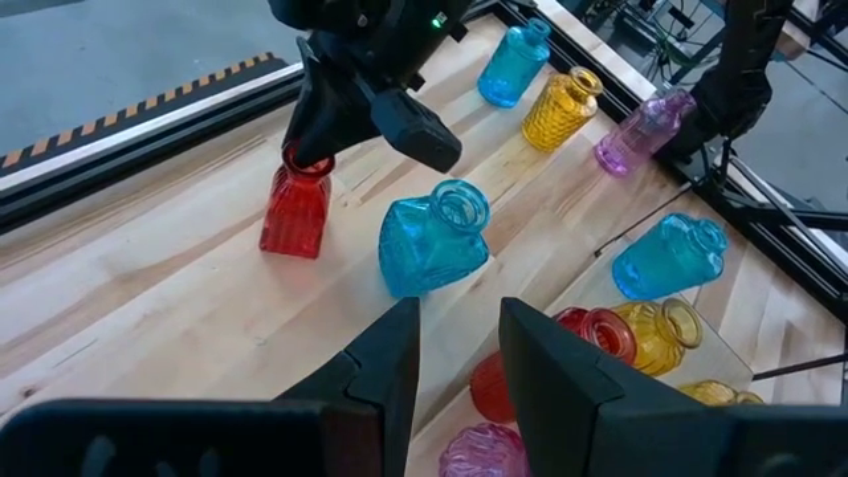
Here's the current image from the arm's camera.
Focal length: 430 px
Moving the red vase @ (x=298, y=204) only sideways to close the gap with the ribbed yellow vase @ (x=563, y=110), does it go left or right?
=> right
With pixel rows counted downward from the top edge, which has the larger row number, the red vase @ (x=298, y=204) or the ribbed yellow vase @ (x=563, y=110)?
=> the red vase
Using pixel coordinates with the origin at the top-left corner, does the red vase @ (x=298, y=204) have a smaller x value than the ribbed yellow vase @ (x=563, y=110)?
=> yes
